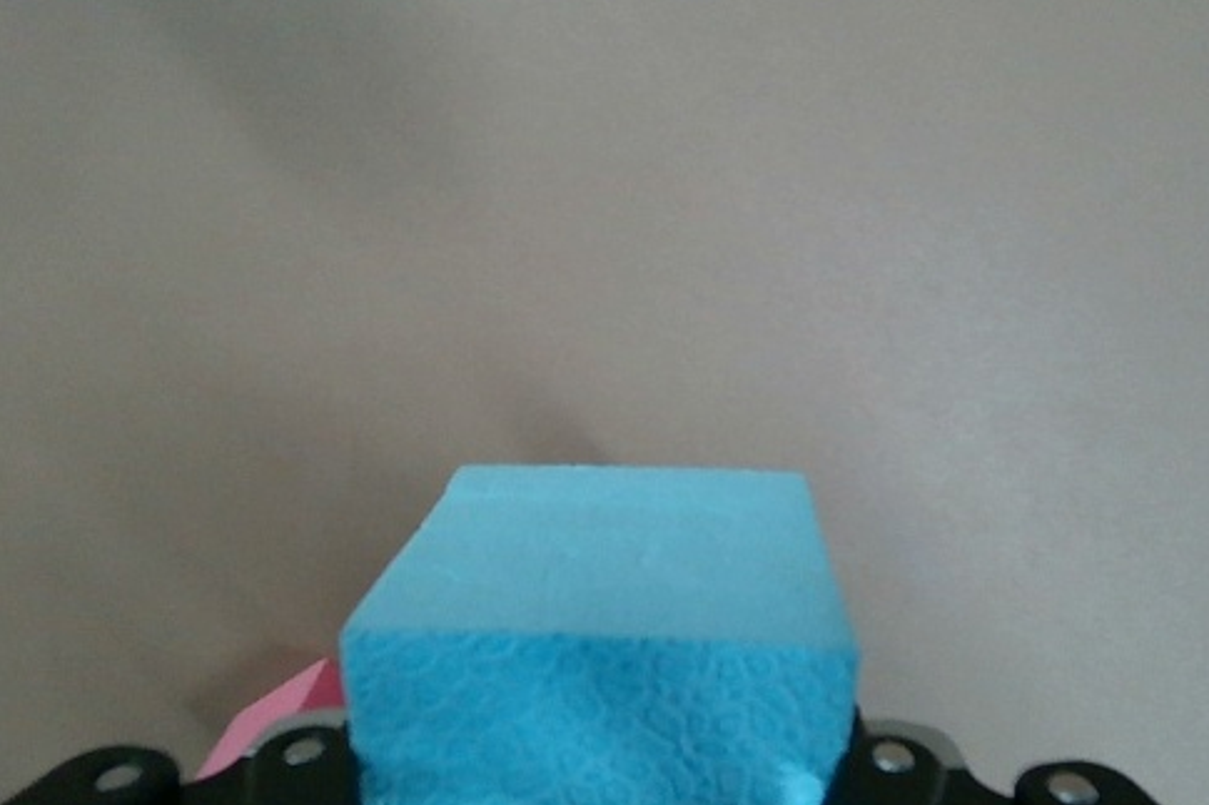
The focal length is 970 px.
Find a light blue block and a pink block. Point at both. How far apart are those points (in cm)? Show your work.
Light blue block: at (602, 669), depth ~ 10.4 cm
Pink block: at (312, 689), depth ~ 45.2 cm
Gap across the image ~ 21.1 cm
Depth gap = 45.2 - 10.4 = 34.8 cm
Distance = sqrt(gap across the image**2 + depth gap**2) = sqrt(21.1**2 + 34.8**2) = 40.7 cm
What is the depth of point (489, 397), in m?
0.447
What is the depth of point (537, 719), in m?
0.105
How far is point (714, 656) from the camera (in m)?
0.104
